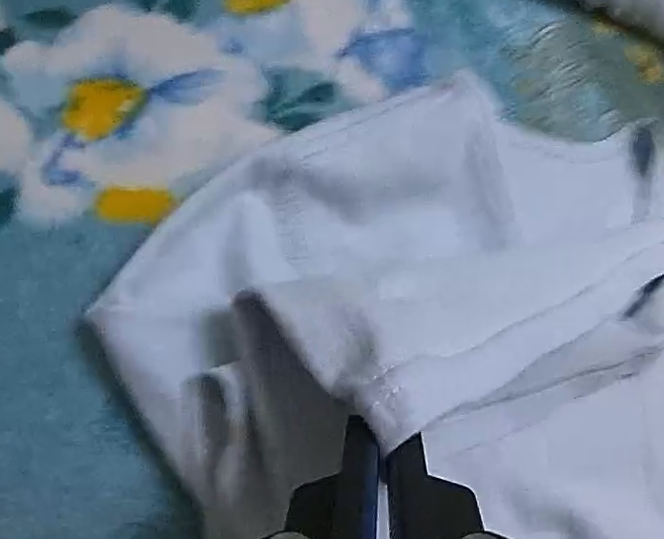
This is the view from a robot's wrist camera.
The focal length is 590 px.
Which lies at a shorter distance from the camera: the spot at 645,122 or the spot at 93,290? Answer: The spot at 93,290.
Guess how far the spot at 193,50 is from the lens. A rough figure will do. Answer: About 18 centimetres from the camera.
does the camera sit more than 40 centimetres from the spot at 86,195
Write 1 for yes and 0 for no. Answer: 0
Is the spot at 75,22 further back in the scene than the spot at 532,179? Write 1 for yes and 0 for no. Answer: 0
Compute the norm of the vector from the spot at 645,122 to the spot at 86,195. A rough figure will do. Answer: I get 32 centimetres.
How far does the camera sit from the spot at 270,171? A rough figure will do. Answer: 18 centimetres, roughly.
